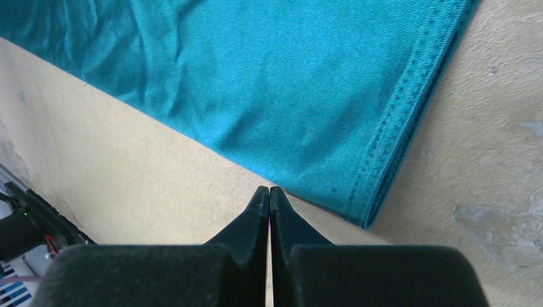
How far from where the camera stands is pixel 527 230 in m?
0.099

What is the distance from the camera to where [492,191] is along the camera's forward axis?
10.0cm

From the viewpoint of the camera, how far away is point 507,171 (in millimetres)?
96

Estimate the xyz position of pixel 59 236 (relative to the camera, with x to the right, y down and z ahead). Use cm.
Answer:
(-30.8, 12.1, 43.0)

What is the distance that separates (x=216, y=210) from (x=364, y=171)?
11.1cm

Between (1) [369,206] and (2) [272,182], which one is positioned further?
(2) [272,182]

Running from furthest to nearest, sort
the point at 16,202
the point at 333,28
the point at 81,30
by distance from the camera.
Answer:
the point at 16,202 → the point at 81,30 → the point at 333,28

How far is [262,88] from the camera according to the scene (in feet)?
0.445

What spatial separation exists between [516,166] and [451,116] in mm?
25

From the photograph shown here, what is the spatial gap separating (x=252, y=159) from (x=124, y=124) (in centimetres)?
12.2

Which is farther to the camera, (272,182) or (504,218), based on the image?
(272,182)

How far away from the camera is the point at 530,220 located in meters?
0.097

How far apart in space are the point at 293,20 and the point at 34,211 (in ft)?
1.705

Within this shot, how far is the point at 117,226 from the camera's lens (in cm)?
31.4

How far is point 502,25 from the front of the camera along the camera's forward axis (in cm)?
8.3

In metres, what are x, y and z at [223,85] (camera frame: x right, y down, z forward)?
(-0.024, -0.034, 0.150)

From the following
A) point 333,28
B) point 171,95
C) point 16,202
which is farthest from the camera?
point 16,202

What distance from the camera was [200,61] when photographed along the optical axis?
152mm

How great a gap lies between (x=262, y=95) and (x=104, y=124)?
164 mm

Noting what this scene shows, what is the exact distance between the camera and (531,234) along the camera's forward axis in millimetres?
99

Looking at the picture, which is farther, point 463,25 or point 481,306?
point 463,25

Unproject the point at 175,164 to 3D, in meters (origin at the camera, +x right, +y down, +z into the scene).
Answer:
(-0.065, 0.007, 0.204)

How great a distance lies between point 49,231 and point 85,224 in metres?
0.129
